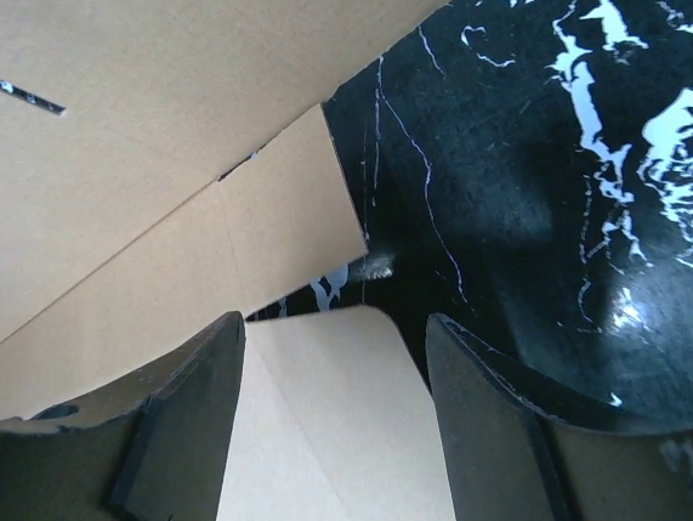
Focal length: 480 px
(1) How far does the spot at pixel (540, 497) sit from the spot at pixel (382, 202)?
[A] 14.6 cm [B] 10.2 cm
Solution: [A]
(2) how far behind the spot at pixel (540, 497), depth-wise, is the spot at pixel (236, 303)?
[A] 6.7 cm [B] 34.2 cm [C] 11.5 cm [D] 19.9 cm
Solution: [C]
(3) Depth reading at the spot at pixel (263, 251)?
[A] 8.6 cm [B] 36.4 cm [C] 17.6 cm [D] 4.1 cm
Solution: [C]
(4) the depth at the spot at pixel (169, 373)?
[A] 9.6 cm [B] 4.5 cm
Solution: [A]
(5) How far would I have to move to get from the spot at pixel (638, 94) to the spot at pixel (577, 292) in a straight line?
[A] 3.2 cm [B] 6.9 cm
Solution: [B]
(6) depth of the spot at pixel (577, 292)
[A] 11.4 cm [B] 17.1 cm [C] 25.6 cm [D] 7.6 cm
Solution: [B]
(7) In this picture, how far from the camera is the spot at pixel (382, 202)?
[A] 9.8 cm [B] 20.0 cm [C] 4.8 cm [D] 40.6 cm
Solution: [B]
